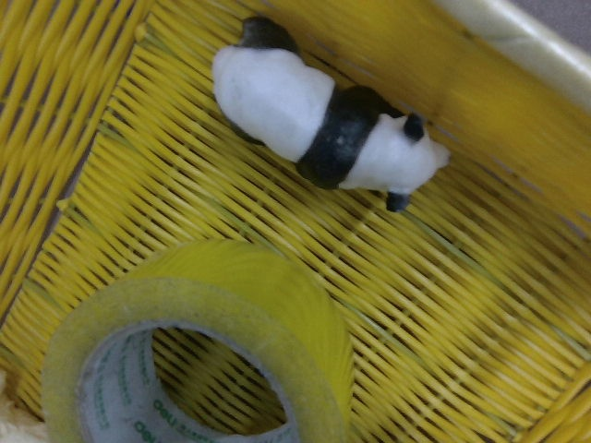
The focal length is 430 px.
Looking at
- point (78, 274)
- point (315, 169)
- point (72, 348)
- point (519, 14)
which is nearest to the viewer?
point (519, 14)

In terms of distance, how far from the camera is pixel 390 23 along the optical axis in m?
0.115

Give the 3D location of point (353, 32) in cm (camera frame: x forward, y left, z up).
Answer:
(13.1, -1.8, 5.8)

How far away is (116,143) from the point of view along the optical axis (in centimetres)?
18.3

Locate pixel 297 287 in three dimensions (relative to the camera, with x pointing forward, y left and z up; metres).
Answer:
(0.162, -0.001, -0.026)

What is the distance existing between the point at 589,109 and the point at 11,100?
0.182 metres

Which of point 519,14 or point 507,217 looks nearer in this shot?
point 519,14

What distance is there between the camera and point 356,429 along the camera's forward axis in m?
0.193

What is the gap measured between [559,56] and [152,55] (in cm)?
14.3

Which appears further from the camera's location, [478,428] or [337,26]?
[478,428]

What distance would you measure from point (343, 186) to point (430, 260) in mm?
58

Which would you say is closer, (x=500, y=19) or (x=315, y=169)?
(x=500, y=19)

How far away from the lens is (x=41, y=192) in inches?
7.25

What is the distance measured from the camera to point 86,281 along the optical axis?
20.0 centimetres

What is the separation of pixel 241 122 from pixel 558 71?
85mm

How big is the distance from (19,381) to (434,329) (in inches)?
8.11

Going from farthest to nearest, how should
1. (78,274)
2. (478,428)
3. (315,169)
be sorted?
(78,274) → (478,428) → (315,169)

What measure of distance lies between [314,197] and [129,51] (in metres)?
0.096

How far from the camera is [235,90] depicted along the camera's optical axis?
0.131m

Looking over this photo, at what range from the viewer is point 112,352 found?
0.542 ft

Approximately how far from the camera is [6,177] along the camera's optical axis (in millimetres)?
172

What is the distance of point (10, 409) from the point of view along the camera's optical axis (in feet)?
0.665

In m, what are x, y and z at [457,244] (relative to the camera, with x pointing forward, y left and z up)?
(0.167, -0.063, -0.009)
